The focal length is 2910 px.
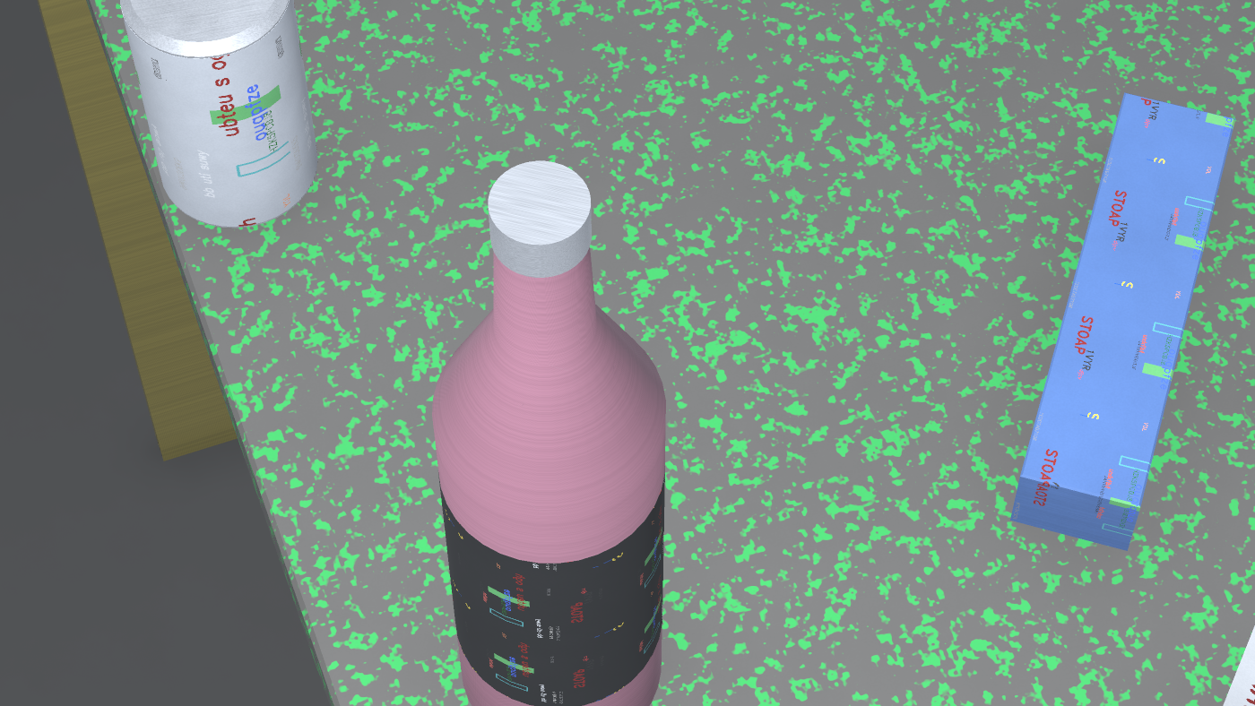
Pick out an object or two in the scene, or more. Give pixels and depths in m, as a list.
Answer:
- can (225, 105): 1.133 m
- bottle (552, 469): 0.914 m

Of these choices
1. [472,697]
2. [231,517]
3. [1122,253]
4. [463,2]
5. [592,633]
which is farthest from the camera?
[231,517]

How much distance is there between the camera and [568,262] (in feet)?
2.789

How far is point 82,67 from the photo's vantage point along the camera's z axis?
170.8cm

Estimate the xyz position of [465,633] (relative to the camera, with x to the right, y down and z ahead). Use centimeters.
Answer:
(-5.8, 10.0, 103.7)

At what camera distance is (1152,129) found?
119.0cm

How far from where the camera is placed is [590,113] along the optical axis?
1.240 meters

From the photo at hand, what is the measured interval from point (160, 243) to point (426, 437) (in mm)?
761

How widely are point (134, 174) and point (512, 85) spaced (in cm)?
61.6

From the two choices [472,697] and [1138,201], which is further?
[1138,201]

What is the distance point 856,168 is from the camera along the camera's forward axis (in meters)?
1.224

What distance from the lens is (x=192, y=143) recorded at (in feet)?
3.793

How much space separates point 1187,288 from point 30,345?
1.192 metres

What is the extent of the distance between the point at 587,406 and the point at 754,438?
257mm

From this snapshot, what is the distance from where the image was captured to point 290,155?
1182 mm

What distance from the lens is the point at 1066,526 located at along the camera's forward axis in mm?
1123

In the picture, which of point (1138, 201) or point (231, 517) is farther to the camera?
point (231, 517)

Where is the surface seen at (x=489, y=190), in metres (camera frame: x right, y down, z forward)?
(-0.058, -0.068, 1.218)
